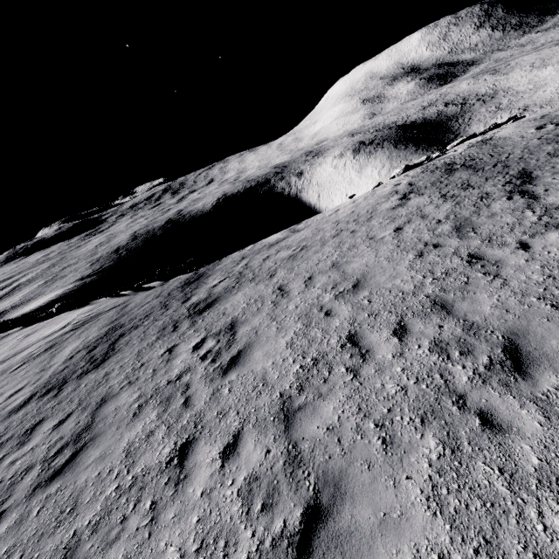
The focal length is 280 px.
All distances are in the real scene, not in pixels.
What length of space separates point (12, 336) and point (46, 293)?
6659cm

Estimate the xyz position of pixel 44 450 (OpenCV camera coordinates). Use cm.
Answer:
(-580, 422, 691)

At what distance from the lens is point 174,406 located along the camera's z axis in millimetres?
6578

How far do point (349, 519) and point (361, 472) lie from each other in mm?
582

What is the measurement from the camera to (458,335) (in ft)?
17.6

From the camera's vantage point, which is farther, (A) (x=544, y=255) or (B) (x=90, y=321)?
(B) (x=90, y=321)

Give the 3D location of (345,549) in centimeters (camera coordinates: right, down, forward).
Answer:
(78, 319, 330)

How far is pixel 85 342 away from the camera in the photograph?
1237 cm

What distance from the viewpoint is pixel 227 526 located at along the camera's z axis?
3.98m

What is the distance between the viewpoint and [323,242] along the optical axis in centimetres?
1238

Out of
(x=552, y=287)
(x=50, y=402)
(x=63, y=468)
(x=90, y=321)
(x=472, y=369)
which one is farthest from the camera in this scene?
(x=90, y=321)

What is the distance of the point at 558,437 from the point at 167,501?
18.8 feet

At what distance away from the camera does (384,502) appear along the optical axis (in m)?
3.55

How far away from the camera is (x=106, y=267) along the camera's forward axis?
250ft

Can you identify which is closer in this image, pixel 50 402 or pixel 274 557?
pixel 274 557

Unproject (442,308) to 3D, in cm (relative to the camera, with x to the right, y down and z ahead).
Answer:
(358, 64, 615)

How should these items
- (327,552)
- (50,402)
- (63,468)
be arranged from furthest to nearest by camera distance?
(50,402) → (63,468) → (327,552)

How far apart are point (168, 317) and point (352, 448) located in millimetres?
9154

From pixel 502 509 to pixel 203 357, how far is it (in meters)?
6.67

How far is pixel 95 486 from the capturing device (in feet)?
17.7

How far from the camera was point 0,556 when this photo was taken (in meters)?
4.85

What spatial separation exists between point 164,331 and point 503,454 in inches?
388
